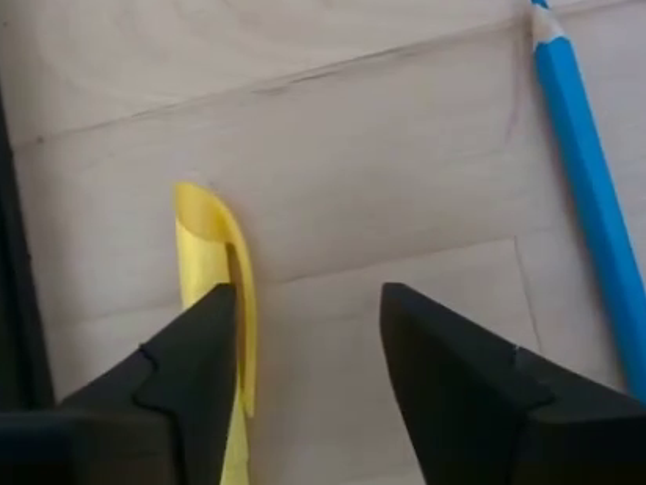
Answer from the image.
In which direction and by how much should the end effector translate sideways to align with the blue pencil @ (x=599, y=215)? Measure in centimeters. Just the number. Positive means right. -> 5.6
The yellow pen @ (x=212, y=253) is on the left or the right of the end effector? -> left
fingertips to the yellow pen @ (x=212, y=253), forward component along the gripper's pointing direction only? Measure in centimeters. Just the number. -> 0.8
